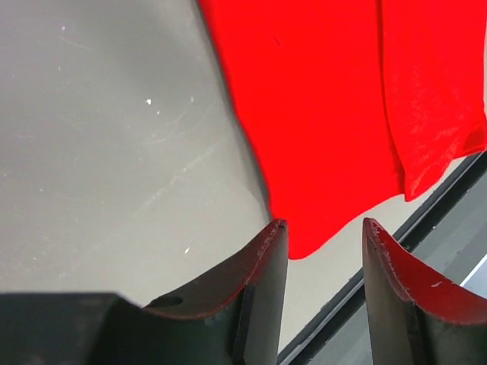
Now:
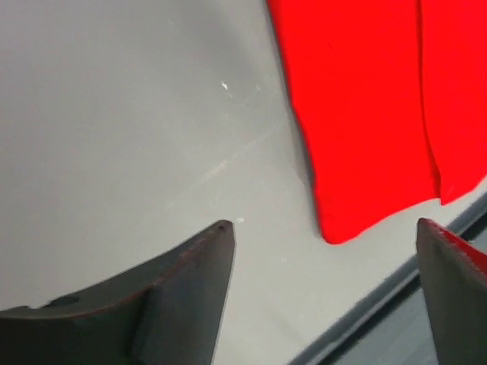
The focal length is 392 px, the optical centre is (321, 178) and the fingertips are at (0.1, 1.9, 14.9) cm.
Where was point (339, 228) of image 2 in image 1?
[299, 241]
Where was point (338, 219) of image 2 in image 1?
[297, 232]
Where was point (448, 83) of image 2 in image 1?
[411, 72]
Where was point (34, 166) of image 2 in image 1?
out of view
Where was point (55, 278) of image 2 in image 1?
out of view
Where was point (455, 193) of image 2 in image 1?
[419, 186]
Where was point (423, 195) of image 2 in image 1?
[387, 193]
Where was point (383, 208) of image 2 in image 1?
[346, 213]
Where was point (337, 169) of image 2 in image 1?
[294, 180]
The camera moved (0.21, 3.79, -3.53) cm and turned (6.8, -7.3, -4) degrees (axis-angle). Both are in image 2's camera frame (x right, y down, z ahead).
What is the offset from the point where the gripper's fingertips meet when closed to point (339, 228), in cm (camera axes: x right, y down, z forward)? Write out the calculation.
Same point in image 1: (299, 241)
Lens distortion: small
Without the rotation = (299, 241) rotated by (-6.8, 7.3, 4) degrees = (343, 290)
Parallax in y = 290 − 228 = 62 px
Pixels from centre = 290 − 178 = 112 px
Depth = (focal length × move down − pixels from centre × move ahead) ÷ parallax = (392 × 3.79 − 112 × (-3.53)) ÷ 62 = (1485.68 − (-395.36)) ÷ 62 = 1881.04 ÷ 62 = 30.3 cm
Right of the camera = (x − centre x) × depth ÷ focal length = (339 − 321) × 30.3 ÷ 392 = 1.4 cm
Down from the camera = (y − centre y) × depth ÷ focal length = (228 − 178) × 30.3 ÷ 392 = 3.9 cm
Offset = (right, down, depth) − fingertips = (1.4, 3.9, 30.3) − (0.1, 1.9, 14.9) = (1.3, 2.0, 15.4) cm
Would closing now pinch that exact spot? no
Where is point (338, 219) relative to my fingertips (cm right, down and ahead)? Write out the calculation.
Same point in image 1: (297, 232)
Lens distortion: small
Without the rotation = (297, 232) rotated by (-6.8, 7.3, 4) degrees = (342, 280)
Parallax in y = 280 − 219 = 61 px
Pixels from centre = 280 − 178 = 102 px
Depth = (focal length × move down − pixels from centre × move ahead) ÷ parallax = (392 × 3.79 − 102 × (-3.53)) ÷ 61 = (1485.68 − (-360.06)) ÷ 61 = 1845.74 ÷ 61 = 30.3 cm
Right of the camera = (x − centre x) × depth ÷ focal length = (338 − 321) × 30.3 ÷ 392 = 1.3 cm
Down from the camera = (y − centre y) × depth ÷ focal length = (219 − 178) × 30.3 ÷ 392 = 3.2 cm
Offset = (right, down, depth) − fingertips = (1.3, 3.2, 30.3) − (0.1, 1.9, 14.9) = (1.2, 1.3, 15.4) cm
Would closing now pinch that exact spot? no
